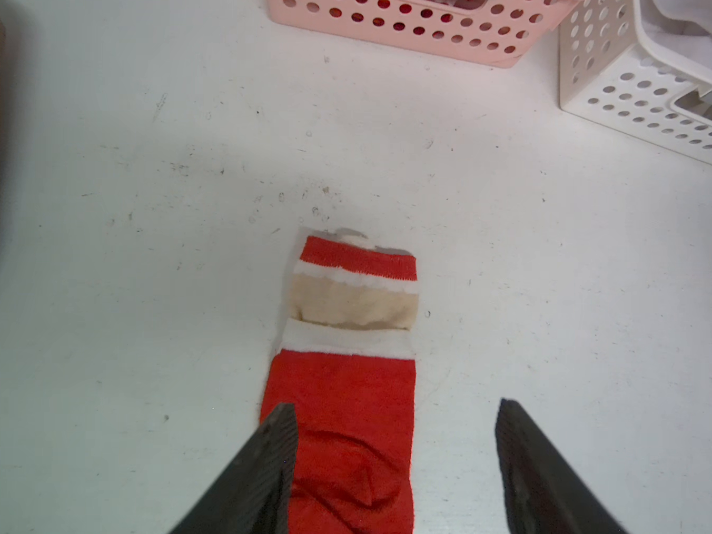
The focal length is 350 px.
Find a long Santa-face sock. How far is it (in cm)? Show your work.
Position in the image: (344, 365)
Opposite edges: (266, 387), (414, 390)
Span in the image = √((414 - 266)² + (390 - 387)²) = 148 px
Physical span ≈ 8.1 cm
Depth = focal length · physical span / span in the image = 350 · 8.1 / 148 = 19.2 cm
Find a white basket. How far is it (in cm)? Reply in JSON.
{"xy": [624, 80], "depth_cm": 25.1}
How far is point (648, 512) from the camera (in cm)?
22.7
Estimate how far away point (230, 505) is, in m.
0.063
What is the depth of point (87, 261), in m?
0.183
